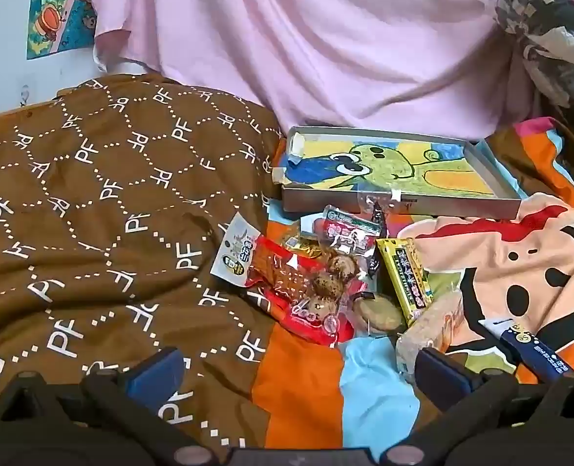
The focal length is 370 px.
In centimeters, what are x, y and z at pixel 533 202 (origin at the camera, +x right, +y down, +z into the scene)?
(37.9, -5.5, 46.5)

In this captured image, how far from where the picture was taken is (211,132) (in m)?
0.501

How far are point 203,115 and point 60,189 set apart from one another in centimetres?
23.9

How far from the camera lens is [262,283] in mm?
353

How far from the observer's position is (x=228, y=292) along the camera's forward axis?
1.160ft

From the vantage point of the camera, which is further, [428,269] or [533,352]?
[428,269]

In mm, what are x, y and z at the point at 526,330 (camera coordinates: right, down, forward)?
(263, 102, 324)

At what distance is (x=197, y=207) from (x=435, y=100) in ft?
1.787

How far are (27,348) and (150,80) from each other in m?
0.469

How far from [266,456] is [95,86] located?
23.25 inches

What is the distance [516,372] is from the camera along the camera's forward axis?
270mm

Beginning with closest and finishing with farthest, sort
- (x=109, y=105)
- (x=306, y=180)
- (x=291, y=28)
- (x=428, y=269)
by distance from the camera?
1. (x=428, y=269)
2. (x=109, y=105)
3. (x=306, y=180)
4. (x=291, y=28)

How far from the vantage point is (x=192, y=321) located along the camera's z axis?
0.982ft

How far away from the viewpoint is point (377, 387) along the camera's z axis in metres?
0.263

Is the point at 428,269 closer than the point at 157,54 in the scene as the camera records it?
Yes

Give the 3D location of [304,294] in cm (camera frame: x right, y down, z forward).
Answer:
(1.7, 6.1, 35.5)

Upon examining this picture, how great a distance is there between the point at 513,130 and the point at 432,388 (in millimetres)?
620

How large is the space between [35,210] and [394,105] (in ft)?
2.060

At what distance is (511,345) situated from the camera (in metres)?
0.295

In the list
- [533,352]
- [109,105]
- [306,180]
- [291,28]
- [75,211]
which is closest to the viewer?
[533,352]

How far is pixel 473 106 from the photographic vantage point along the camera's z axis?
66.5 cm

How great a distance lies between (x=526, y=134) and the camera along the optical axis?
1.747 feet

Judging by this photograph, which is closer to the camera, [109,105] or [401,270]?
[401,270]
